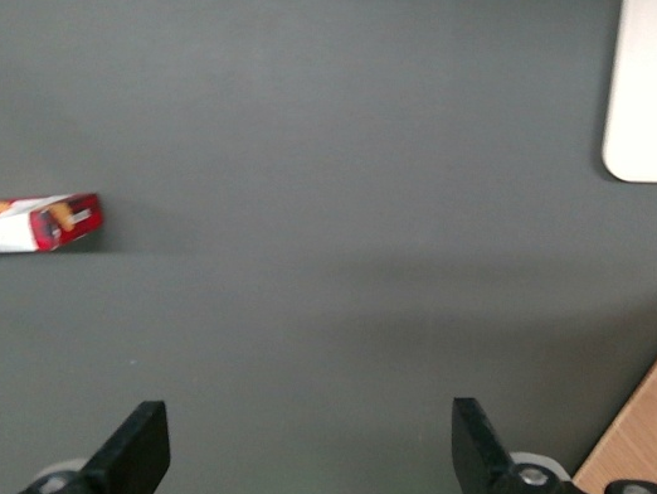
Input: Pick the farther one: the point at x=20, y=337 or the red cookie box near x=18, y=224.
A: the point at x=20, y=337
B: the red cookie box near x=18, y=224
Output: A
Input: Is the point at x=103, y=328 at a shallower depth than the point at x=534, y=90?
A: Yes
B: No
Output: B
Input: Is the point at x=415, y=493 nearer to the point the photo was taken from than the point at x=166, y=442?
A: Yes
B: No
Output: B
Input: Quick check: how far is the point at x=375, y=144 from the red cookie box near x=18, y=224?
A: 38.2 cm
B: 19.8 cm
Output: A
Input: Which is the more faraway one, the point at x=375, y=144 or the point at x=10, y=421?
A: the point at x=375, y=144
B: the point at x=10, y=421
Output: B
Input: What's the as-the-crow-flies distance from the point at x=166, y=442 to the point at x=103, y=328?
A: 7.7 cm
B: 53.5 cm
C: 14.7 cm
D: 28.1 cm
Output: B
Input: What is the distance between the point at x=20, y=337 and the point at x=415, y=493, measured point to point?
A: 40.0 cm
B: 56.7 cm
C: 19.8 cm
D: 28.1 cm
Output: B
